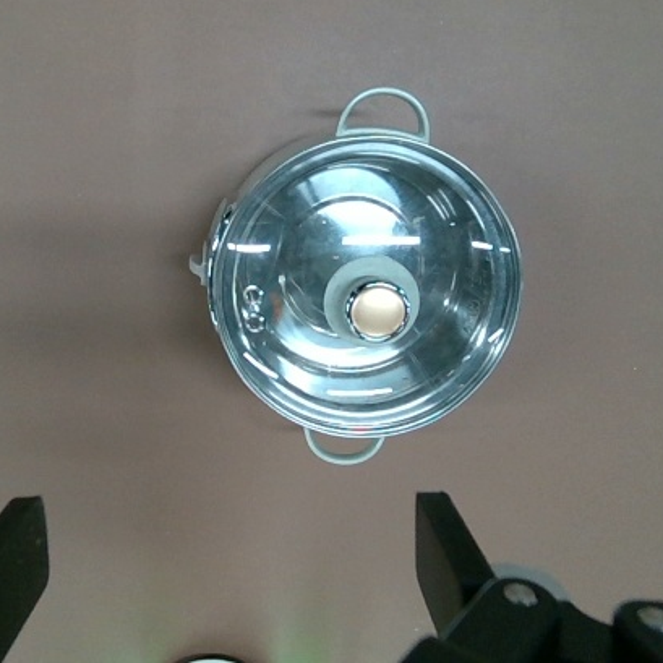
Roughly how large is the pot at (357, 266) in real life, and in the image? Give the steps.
Physical size ≈ 24.3 cm
Opposite edges: (241, 378), (484, 186)
Size in the image = √((484 − 241)² + (378 − 186)²) = 310 px
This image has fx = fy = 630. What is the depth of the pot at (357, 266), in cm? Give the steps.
Distance from the camera = focal length × physical size ÷ size in the image = 630 × 24.3 ÷ 310 = 49.4 cm
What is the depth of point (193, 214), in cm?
60.6
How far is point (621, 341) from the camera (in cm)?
63.2
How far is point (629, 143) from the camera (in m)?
0.59
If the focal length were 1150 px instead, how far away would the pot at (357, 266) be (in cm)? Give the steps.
Distance from the camera = focal length × physical size ÷ size in the image = 1150 × 24.3 ÷ 310 = 90.1 cm
